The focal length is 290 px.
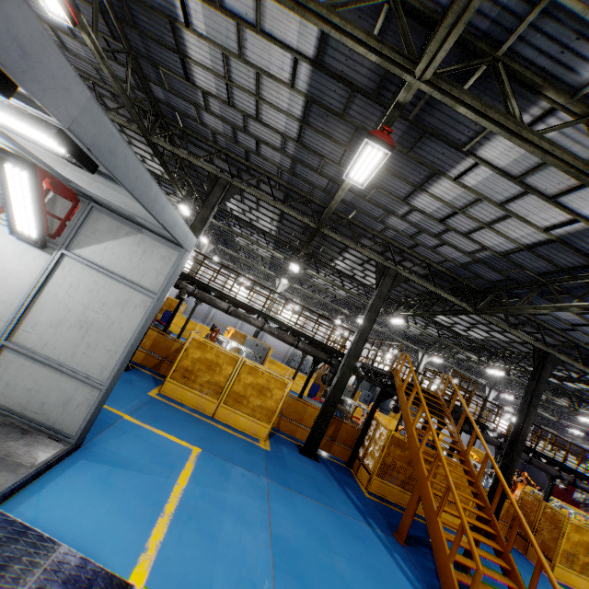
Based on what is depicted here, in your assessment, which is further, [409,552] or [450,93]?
[409,552]

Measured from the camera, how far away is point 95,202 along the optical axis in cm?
567

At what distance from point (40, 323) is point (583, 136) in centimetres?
1044

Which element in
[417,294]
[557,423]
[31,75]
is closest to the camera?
[31,75]

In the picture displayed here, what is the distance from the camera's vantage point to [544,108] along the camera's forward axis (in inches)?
205

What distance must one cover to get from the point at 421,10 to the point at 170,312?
75.7 feet

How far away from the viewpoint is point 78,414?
531 cm

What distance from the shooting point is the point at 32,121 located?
2.32 meters

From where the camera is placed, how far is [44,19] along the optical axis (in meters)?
9.54

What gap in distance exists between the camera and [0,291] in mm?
5336

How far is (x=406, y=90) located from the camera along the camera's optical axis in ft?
15.8

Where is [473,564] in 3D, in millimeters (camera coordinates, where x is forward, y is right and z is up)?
(6879, 4181, -6309)

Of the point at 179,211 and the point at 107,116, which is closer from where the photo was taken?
the point at 107,116

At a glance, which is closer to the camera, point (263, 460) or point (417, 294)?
point (263, 460)

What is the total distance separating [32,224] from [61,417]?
3444 millimetres

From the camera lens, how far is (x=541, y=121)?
5.45 metres

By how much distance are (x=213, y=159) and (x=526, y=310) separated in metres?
13.7

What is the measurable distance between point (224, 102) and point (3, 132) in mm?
6890

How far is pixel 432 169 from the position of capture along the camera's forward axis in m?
7.68

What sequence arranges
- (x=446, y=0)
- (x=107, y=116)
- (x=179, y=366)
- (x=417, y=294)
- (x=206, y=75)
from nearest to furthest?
(x=107, y=116)
(x=446, y=0)
(x=206, y=75)
(x=179, y=366)
(x=417, y=294)

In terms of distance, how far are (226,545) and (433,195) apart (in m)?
9.56

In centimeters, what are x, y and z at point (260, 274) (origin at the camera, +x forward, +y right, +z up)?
(3797, -433, 255)

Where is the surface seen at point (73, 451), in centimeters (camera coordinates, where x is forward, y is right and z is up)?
(528, -397, -281)
